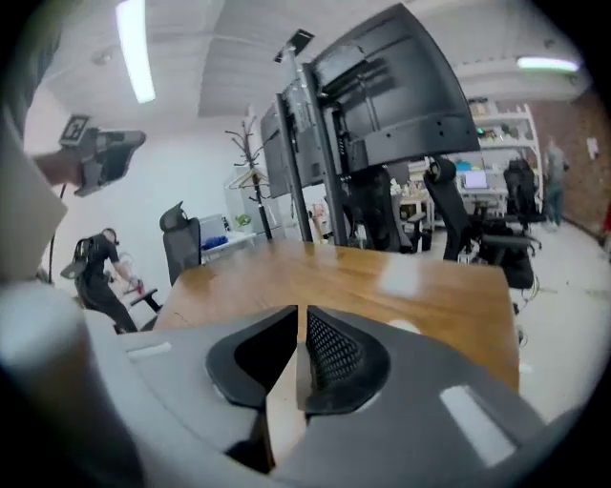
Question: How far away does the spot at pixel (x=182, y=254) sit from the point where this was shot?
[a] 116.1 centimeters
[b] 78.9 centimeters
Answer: [b]

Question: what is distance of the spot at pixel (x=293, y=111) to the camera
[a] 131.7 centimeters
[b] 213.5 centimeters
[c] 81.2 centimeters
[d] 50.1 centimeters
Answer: [d]

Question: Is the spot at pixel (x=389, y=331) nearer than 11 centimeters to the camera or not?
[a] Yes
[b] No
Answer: [a]

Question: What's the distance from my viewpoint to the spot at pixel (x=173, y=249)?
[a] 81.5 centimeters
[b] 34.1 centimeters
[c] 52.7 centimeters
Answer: [a]

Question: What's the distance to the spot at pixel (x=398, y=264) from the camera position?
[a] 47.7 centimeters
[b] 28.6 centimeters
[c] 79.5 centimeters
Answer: [b]

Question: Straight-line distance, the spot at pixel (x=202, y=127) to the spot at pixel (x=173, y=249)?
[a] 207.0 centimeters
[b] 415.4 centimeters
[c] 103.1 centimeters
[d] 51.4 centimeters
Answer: [a]

